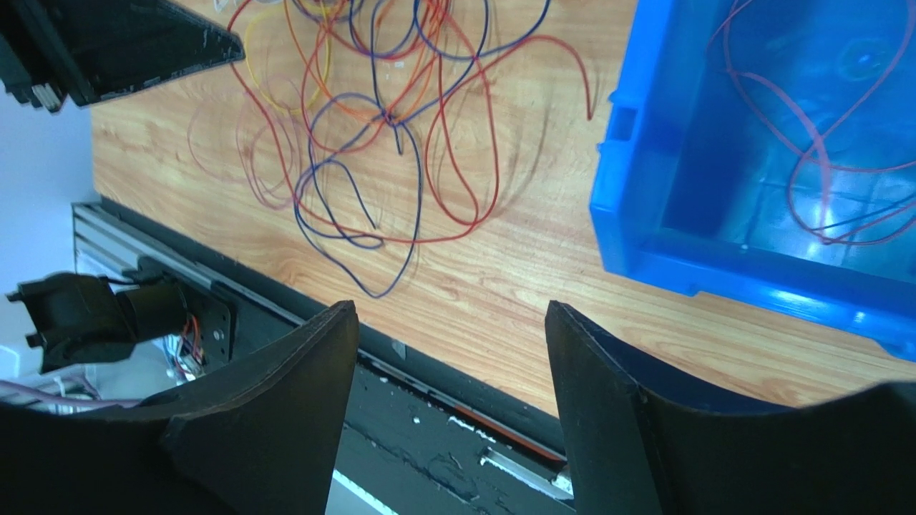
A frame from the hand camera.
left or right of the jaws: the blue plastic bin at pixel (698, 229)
right
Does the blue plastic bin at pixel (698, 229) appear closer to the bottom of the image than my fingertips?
no
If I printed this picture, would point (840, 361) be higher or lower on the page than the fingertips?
lower
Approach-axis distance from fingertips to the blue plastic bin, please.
roughly 8.7 cm
